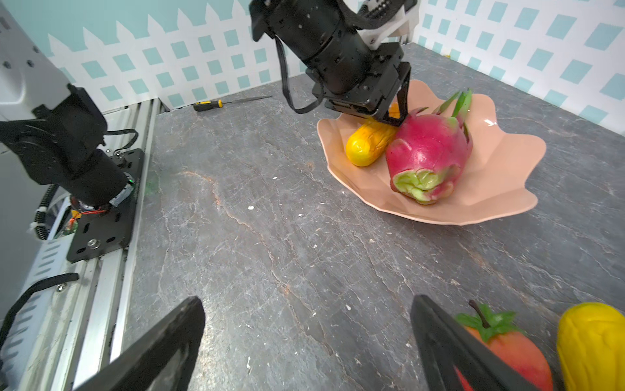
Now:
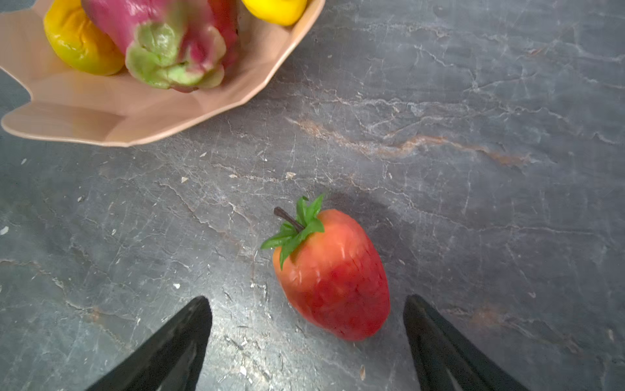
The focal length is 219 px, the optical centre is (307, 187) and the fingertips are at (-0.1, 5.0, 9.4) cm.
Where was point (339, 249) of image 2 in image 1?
[530, 357]
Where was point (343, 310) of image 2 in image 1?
out of view
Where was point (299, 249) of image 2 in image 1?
[493, 338]
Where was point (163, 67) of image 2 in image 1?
[415, 186]
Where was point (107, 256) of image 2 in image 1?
[306, 258]
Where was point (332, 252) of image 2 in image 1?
[524, 355]
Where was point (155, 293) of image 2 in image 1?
[331, 303]
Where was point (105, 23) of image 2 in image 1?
[397, 154]
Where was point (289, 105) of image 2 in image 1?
[462, 235]
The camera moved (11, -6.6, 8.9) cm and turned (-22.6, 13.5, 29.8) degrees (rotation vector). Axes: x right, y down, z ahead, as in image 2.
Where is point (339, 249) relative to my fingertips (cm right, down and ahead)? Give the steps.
Match in image 1: (530, 357)
Lens distortion: small
Corrected for the turn = (530, 357) rotated by (22.6, -13.5, -29.8) degrees = (450, 151)
Shift in x = 450 - 339 = 111 px
Pixels from centre = 450 - 307 = 143 px
Depth = (focal length * move right - pixels from centre * move ahead) / shift = (219 * 11 - 143 * 8.9) / 111 = (2409 - 1272.7) / 111 = 1136.3 / 111 = 10.2 cm
Right of the camera ~ 1.5 cm
Down from the camera ~ 2.7 cm
Offset = (right, down, depth) - fingertips = (1.5, 2.7, 10.2) - (-0.1, 5.0, 9.4) = (1.6, -2.3, 0.8) cm
Would closing now pinch that exact spot? no
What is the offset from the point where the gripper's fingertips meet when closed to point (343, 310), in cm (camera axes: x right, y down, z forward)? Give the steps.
Match in image 1: out of view, so can't triangulate
Depth by eye ~ 10.9 cm
Right of the camera ~ 1.8 cm
Down from the camera ~ 5.7 cm
Offset = (right, down, depth) - fingertips = (1.8, 5.7, 10.9) - (-0.1, 5.0, 9.4) = (1.9, 0.7, 1.5) cm
Would closing now pinch that exact spot? maybe
